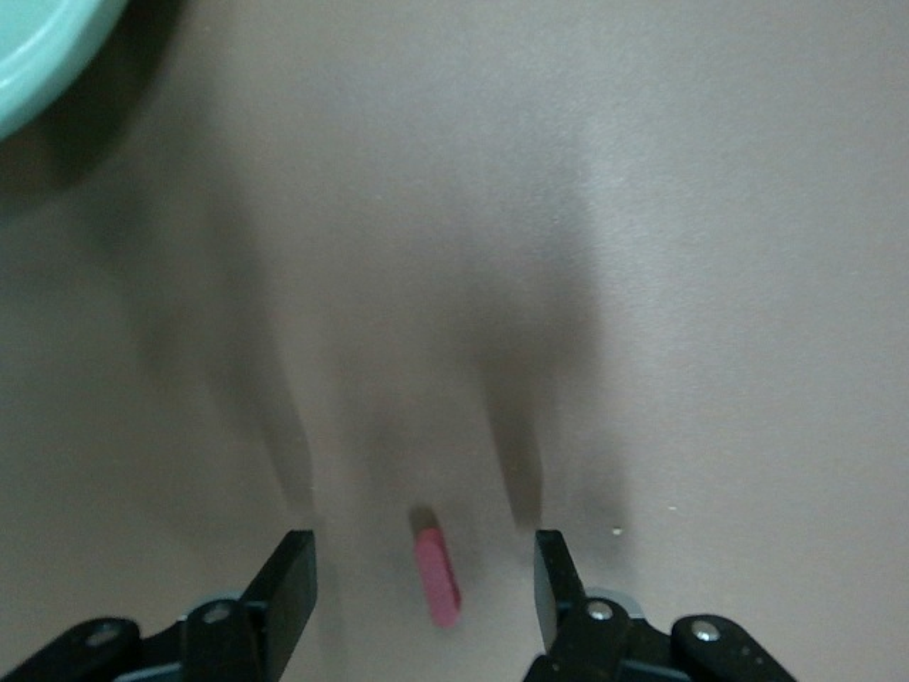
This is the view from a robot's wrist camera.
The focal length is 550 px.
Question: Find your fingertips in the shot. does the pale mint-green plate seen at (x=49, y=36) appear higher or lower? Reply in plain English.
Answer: The pale mint-green plate seen at (x=49, y=36) is higher in the shot.

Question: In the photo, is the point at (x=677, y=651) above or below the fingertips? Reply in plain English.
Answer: The point at (x=677, y=651) appears below the fingertips in the photo.

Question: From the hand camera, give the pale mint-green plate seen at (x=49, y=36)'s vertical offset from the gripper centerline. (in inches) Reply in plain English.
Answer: Roughly 5.3 in up.

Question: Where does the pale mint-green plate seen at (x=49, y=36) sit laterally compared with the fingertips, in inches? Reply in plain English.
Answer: 3.2 in to the left, roughly.

